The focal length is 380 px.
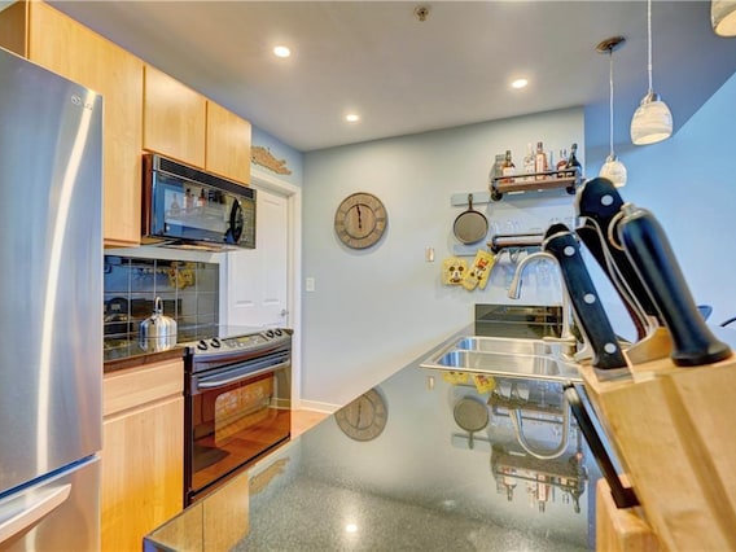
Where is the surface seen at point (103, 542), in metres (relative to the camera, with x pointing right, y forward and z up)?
(-0.94, 1.33, -0.94)

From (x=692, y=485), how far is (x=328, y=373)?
10.7ft

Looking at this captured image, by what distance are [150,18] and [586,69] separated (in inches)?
89.1

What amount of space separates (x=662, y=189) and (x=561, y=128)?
4.91 ft

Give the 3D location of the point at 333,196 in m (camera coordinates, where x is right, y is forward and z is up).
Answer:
(-0.31, 3.44, 0.72)

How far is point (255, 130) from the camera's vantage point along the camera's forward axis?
2.98m

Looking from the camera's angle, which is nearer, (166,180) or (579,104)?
(166,180)

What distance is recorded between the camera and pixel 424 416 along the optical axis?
88 cm

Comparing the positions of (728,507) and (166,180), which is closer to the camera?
(728,507)

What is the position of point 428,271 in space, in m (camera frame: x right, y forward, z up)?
(0.48, 3.07, 0.04)

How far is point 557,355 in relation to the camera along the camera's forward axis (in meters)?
1.72

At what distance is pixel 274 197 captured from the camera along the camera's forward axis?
3.35 m

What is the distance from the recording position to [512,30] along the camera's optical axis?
1.81 meters

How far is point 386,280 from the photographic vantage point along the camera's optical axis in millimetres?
3222

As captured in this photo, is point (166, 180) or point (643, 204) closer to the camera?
point (166, 180)

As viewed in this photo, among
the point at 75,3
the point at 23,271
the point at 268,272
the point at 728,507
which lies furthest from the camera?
the point at 268,272

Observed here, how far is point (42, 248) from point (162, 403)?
0.80 meters

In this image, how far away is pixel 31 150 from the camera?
1.05 meters

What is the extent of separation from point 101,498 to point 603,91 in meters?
3.29

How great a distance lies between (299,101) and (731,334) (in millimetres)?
2634

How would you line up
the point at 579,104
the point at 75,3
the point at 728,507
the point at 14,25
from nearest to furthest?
the point at 728,507, the point at 14,25, the point at 75,3, the point at 579,104

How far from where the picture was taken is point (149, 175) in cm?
173

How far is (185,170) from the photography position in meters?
1.88
